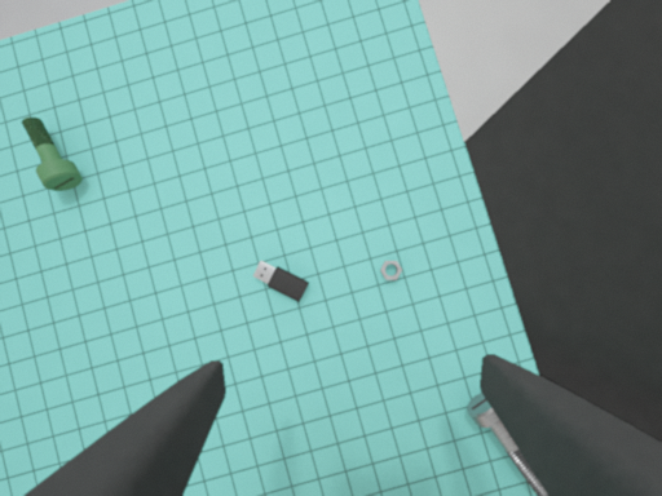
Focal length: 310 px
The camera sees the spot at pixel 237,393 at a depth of 0.220 m.
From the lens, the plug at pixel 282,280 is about 0.215 m away.
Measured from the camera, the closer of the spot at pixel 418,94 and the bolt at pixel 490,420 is the bolt at pixel 490,420.
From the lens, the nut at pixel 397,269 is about 0.214 m away.
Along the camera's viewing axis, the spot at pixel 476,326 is 0.217 m out.
